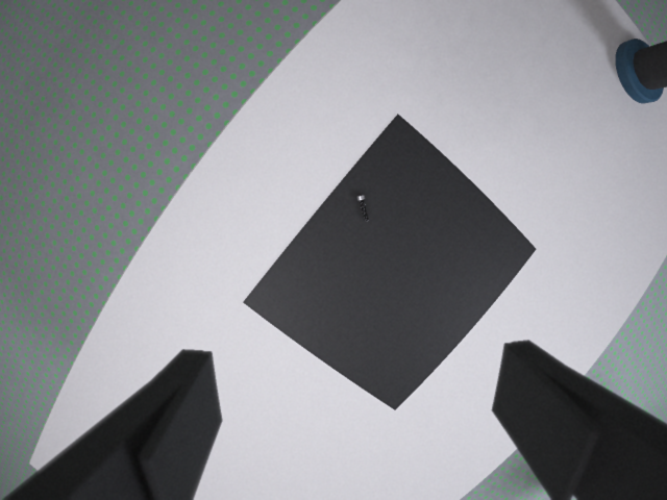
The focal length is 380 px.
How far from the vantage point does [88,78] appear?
0.878m

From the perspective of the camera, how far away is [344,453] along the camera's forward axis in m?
0.432

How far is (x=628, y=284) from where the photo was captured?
0.415 metres

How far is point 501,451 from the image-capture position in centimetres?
44.9

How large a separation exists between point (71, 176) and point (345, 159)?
0.975m

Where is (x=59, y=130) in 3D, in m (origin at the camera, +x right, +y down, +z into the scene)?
(-0.826, -0.361, 0.899)

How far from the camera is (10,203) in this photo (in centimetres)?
92.4

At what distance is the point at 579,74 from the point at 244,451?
63.2 centimetres

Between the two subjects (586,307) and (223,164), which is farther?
(586,307)

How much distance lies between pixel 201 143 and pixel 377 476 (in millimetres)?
868

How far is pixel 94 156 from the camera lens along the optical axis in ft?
3.024

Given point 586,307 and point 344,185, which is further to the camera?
point 586,307

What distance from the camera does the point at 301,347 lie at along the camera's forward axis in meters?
0.403

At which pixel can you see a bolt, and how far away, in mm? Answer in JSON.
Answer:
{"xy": [363, 206], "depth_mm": 373}

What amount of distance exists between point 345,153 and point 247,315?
0.645 ft

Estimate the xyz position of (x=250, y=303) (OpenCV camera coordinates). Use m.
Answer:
(-0.087, 0.057, 0.391)

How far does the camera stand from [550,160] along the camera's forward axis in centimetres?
38.0

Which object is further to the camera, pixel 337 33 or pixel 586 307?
pixel 586 307
